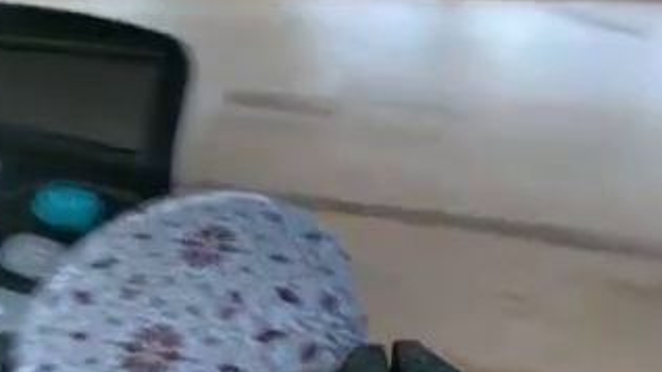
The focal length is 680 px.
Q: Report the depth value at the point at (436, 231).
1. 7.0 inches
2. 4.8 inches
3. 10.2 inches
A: 1. 7.0 inches
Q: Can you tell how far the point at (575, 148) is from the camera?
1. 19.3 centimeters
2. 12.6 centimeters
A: 1. 19.3 centimeters
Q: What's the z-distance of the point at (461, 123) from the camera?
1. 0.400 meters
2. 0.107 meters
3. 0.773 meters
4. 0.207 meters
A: 4. 0.207 meters
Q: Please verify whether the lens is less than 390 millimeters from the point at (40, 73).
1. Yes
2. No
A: 1. Yes
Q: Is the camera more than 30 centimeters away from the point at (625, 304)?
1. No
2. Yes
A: 1. No
